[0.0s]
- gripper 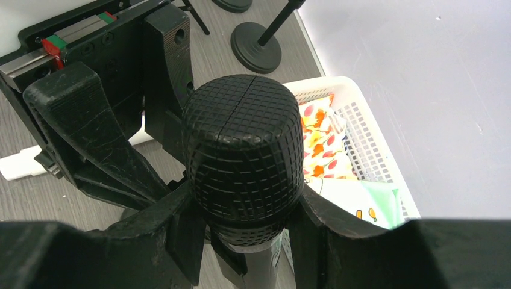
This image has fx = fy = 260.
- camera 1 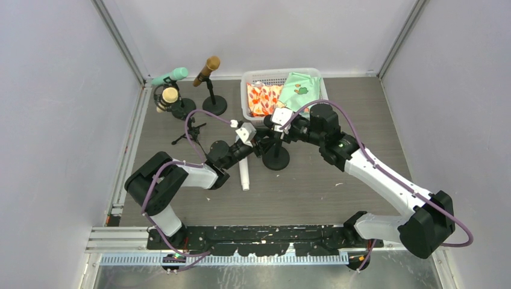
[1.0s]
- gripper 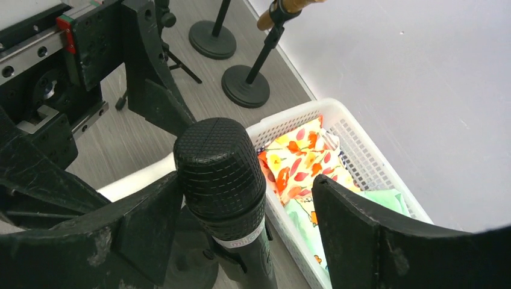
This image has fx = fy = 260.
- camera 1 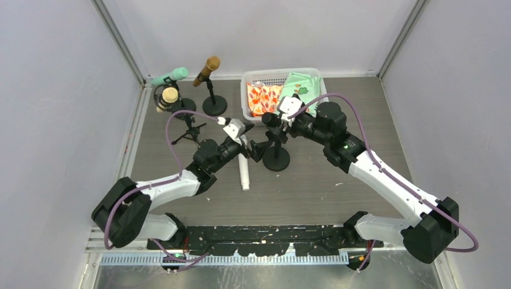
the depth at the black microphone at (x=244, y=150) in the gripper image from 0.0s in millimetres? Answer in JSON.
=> {"estimate_mm": 75}
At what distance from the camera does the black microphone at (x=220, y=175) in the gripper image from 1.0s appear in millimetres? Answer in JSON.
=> {"estimate_mm": 115}
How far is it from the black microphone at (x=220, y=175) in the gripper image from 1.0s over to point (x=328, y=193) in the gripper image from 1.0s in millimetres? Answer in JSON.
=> {"estimate_mm": 50}
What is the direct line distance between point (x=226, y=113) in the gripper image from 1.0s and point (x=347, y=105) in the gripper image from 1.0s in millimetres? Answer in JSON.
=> {"estimate_mm": 293}
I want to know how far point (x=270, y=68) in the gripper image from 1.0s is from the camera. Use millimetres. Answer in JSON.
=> {"estimate_mm": 649}
